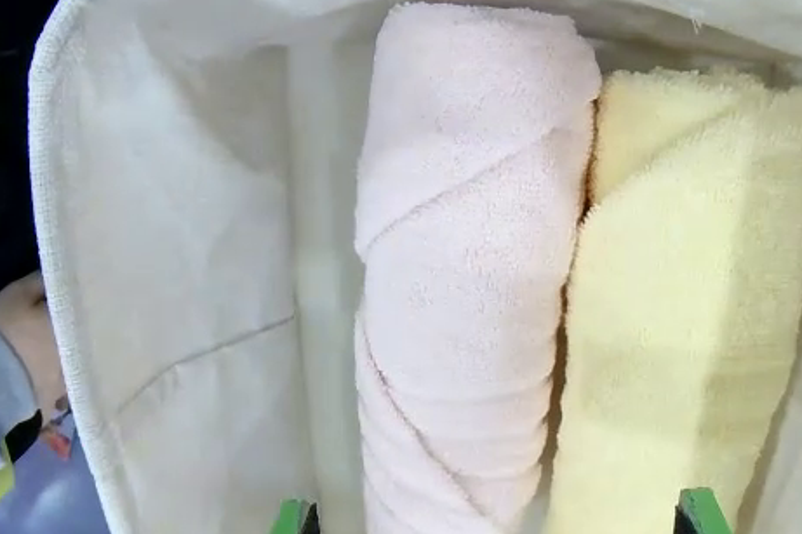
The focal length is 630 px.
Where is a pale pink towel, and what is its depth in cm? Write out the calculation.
Pixel: (454, 289)
Opposite edges: (364, 274), (560, 302)
Apparent size = sqrt((560 - 364)**2 + (302 - 274)**2) = 198 px
Physical size ~ 6.5 cm
Distance = focal length * physical size / apparent size = 630 * 6.5 / 198 = 20.7 cm
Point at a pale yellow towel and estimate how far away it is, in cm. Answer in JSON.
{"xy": [681, 341], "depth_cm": 18.9}
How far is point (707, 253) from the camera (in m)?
0.18
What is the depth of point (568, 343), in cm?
22.7
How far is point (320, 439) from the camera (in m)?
0.31
